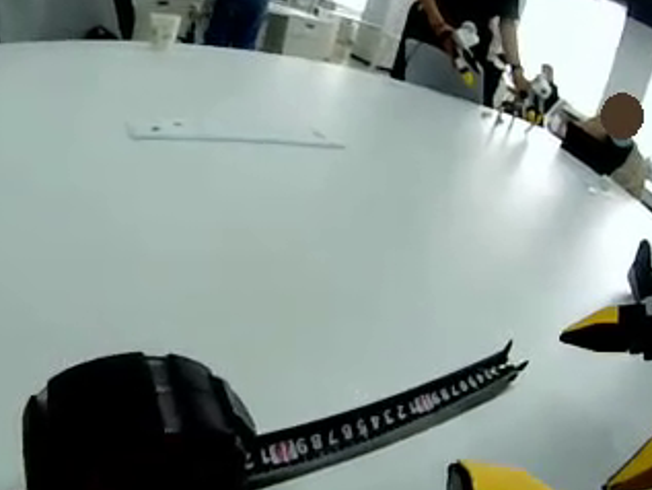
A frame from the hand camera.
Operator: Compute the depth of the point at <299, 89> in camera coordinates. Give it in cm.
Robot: approximately 86.4 centimetres
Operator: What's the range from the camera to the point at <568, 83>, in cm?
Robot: approximately 459.5 centimetres
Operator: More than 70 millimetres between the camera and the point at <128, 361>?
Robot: yep
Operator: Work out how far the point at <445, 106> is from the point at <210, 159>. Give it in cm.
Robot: approximately 98.8 centimetres
